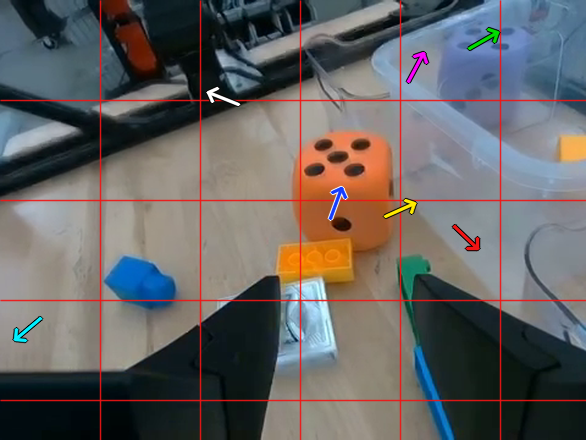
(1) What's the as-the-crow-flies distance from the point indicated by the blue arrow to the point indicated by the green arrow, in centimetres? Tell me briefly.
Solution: Best guess: 18.8 cm.
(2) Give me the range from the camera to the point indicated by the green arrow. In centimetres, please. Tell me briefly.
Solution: About 32.1 cm from the camera.
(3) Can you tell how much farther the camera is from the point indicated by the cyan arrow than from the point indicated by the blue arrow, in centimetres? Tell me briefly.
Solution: I'd say 7.5 cm.
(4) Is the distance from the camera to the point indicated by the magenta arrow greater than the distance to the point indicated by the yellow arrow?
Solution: No
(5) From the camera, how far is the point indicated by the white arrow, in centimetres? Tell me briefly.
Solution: It's about 57.9 cm away.
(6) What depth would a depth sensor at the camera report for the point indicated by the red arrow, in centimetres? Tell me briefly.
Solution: Around 32.7 cm.
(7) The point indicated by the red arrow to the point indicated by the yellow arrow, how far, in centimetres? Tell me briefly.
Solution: Close to 7.6 cm.
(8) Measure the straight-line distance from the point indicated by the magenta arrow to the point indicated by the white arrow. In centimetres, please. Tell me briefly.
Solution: My estimate is 35.7 cm.
